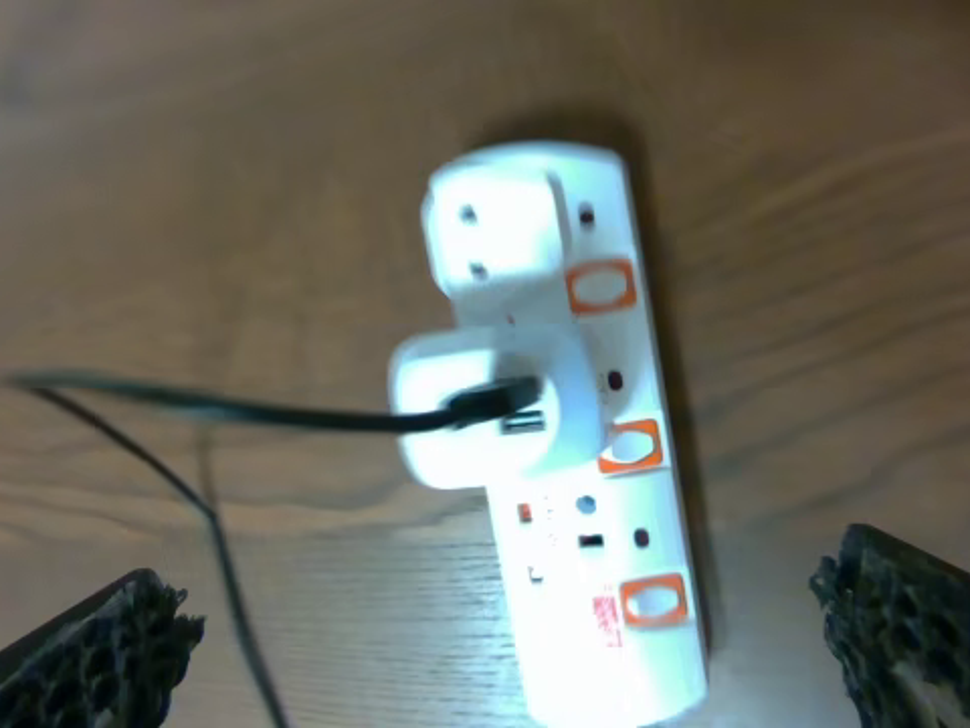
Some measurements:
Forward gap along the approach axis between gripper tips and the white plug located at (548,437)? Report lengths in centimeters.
9.7 cm

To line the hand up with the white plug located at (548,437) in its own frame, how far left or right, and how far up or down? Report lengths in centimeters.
2.1 cm right, 3.1 cm down

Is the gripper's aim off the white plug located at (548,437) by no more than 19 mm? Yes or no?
No

